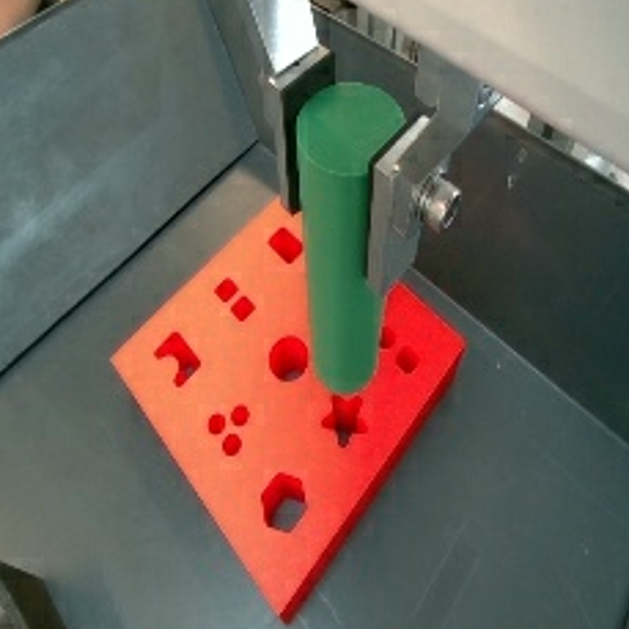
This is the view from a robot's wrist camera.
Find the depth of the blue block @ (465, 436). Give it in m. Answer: not in view
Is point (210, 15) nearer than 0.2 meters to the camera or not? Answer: no
